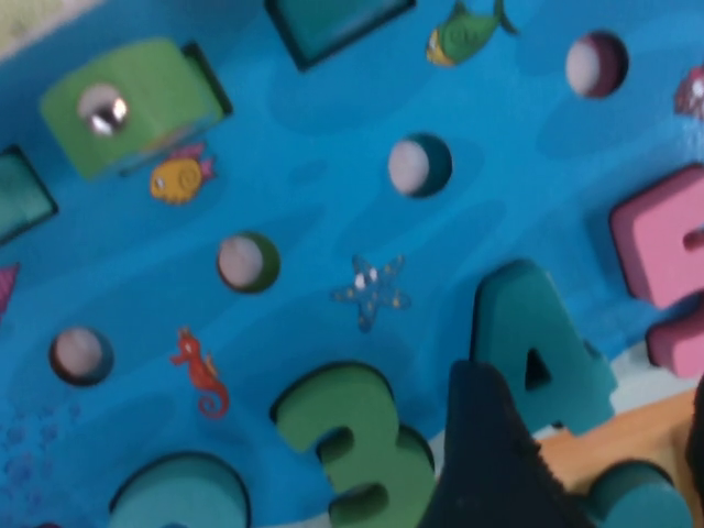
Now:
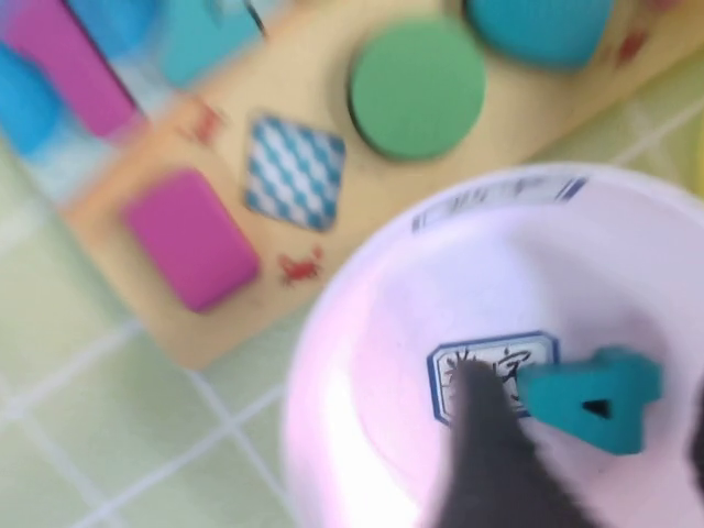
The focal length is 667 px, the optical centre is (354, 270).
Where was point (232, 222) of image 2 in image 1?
out of view
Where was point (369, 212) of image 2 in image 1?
out of view
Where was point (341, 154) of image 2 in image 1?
out of view
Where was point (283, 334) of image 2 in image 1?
out of view
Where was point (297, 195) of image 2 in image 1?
out of view
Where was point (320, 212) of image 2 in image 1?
out of view
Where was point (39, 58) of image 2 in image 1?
out of view
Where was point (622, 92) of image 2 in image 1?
out of view
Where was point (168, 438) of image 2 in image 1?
out of view
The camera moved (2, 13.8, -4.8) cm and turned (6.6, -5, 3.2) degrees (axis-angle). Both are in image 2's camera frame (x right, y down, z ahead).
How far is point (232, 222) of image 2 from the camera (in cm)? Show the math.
In image 1: out of view, so can't triangulate
Estimated depth ≈ 18.9 cm
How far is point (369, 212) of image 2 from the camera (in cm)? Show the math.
In image 1: out of view, so can't triangulate
Estimated depth ≈ 19.3 cm
